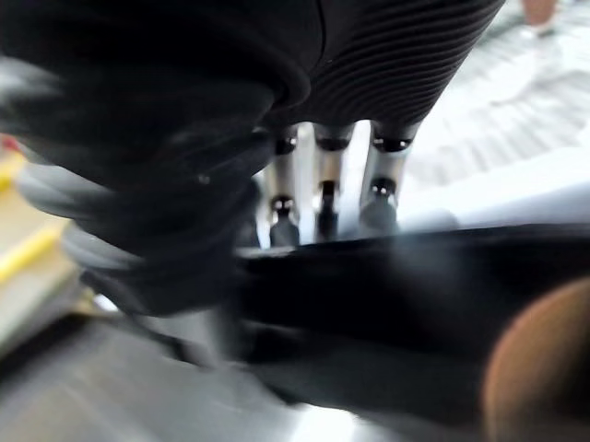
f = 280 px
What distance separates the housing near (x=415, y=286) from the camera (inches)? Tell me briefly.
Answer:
Measured from the camera, the housing near (x=415, y=286) is 3.2 in away.
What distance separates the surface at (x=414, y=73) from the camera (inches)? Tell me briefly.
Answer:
Measured from the camera, the surface at (x=414, y=73) is 2.6 in away.
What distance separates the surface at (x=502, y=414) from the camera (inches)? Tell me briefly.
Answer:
Measured from the camera, the surface at (x=502, y=414) is 2.9 in away.
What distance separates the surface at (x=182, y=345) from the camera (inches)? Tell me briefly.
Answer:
Measured from the camera, the surface at (x=182, y=345) is 3.8 in away.
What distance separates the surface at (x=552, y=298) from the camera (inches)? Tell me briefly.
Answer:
Measured from the camera, the surface at (x=552, y=298) is 2.7 in away.
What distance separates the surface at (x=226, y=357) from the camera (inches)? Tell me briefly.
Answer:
Measured from the camera, the surface at (x=226, y=357) is 3.9 in away.
